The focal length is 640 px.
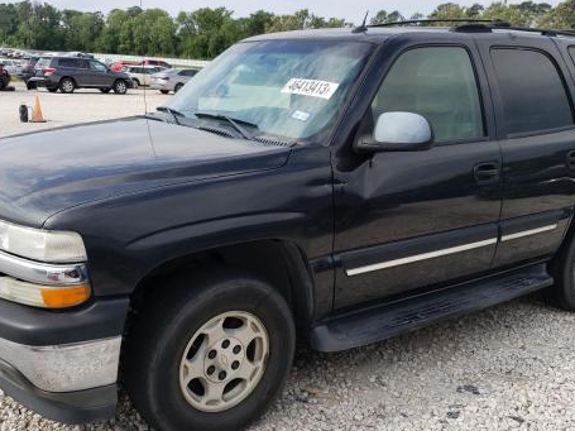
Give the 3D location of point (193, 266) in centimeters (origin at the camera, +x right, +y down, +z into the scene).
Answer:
(-42, 23, 288)

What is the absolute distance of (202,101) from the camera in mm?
3929

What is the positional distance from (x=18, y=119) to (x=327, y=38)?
1431 cm

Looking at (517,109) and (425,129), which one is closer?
(425,129)

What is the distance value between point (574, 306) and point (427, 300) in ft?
5.36

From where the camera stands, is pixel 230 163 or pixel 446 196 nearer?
pixel 230 163

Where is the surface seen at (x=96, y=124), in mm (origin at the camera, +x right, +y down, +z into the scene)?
(-1154, -550, 3881)

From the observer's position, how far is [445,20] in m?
4.33

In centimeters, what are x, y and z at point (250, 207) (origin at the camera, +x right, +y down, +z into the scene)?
(-16, -3, 280)

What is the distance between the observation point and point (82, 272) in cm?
243

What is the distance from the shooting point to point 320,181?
9.94 ft

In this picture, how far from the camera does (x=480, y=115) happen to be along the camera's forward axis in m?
3.81

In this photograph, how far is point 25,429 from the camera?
3.00m

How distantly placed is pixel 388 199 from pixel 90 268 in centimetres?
155

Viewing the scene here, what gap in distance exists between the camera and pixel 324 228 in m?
3.06

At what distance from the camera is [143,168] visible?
2.74m

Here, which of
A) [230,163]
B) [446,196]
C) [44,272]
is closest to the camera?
[44,272]

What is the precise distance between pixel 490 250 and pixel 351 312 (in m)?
1.09

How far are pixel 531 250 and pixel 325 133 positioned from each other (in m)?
1.92

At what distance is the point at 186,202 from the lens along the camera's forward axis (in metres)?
2.64

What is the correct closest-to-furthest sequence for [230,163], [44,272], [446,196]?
1. [44,272]
2. [230,163]
3. [446,196]

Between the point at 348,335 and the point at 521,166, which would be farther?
the point at 521,166

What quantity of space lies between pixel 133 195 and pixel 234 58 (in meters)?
1.88
